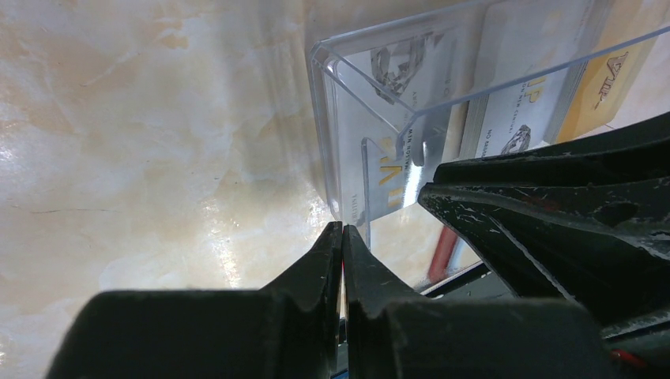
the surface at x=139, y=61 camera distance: 10 cm
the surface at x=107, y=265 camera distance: 14 cm
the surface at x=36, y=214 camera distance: 12 cm
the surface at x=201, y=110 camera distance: 12 cm
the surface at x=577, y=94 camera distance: 19 cm
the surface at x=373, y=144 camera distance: 16 cm
